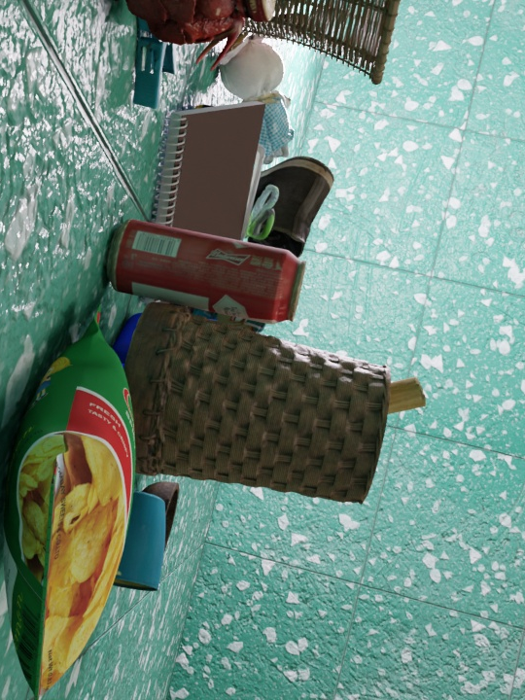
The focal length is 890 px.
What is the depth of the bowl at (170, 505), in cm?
122.6
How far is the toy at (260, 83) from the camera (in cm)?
111.6
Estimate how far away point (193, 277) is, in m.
0.757
